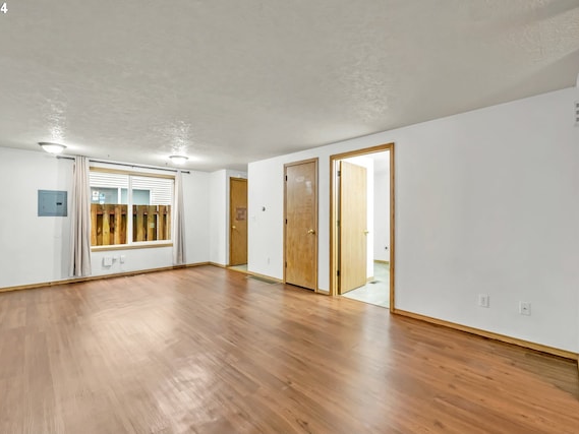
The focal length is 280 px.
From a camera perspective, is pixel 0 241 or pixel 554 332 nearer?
pixel 554 332

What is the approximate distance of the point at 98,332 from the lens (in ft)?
9.87

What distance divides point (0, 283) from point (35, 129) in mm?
2832

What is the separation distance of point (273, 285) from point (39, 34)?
4.35m

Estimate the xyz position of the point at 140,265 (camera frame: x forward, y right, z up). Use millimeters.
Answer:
(6129, -3272, -1076)

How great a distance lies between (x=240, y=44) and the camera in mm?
1832

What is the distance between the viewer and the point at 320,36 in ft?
5.75

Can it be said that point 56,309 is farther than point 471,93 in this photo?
Yes

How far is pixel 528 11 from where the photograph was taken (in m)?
1.56

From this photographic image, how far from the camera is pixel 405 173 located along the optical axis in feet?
11.8

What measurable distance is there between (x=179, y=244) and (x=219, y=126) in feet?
12.9

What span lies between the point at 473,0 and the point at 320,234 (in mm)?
3502

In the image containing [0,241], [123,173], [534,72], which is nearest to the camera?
[534,72]

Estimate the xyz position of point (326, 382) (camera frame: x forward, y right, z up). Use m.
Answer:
(2.13, 0.28, -1.26)

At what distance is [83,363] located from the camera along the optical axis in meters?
2.38

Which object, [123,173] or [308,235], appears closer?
[308,235]

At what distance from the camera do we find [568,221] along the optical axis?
8.27 ft

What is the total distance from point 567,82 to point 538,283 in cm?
178

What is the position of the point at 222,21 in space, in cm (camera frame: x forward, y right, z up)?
(163, -39, 114)

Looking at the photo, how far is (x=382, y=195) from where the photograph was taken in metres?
7.73

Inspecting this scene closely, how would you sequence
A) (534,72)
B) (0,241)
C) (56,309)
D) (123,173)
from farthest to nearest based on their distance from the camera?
(123,173), (0,241), (56,309), (534,72)

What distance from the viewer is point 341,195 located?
4.51m

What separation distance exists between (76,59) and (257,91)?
1355 mm
